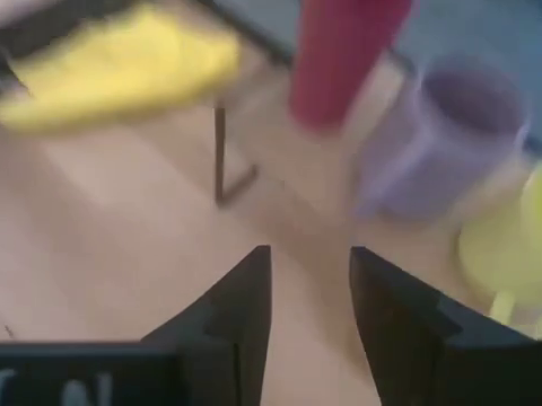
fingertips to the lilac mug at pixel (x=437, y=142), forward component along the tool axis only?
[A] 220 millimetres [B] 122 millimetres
[B]
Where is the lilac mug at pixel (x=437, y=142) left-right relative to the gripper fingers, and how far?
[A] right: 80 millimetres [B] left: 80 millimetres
[A]
